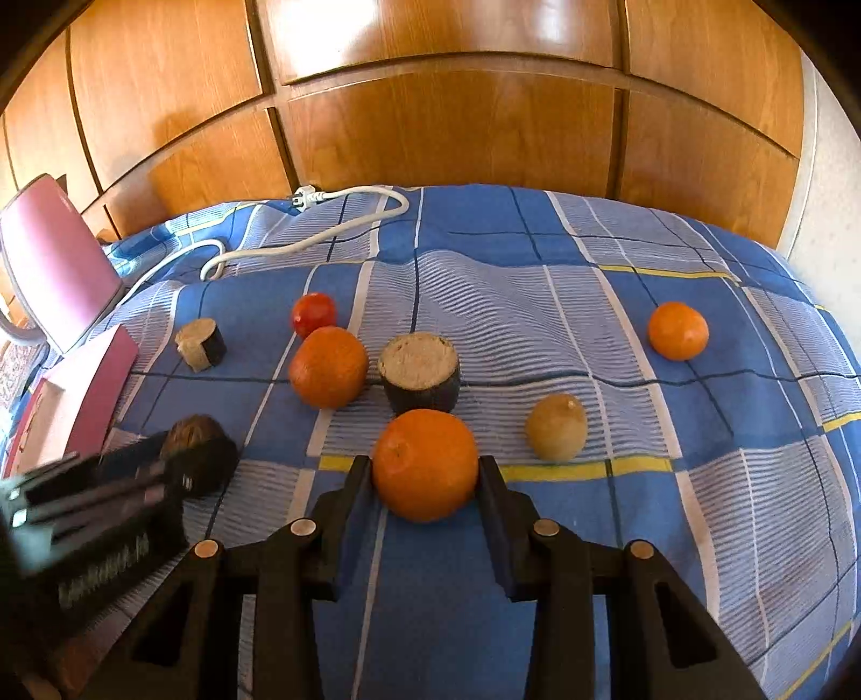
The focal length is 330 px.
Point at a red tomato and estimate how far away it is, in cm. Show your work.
Position in the image: (315, 309)
Edges: (291, 322), (334, 303)
Span in pixels = sqrt((334 - 291)^2 + (322 - 303)^2) = 47 px
Actual span ≈ 2.7 cm
Distance from the camera = focal length * actual span / span in pixels = 330 * 2.7 / 47 = 19.0 cm
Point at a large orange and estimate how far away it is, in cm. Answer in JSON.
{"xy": [425, 455], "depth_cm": 10.2}
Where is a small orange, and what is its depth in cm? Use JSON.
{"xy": [677, 327], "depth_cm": 13.9}
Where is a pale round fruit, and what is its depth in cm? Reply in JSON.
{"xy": [557, 428], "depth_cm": 11.9}
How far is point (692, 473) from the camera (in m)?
0.108
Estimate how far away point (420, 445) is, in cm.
10.4
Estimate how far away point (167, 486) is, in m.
0.078
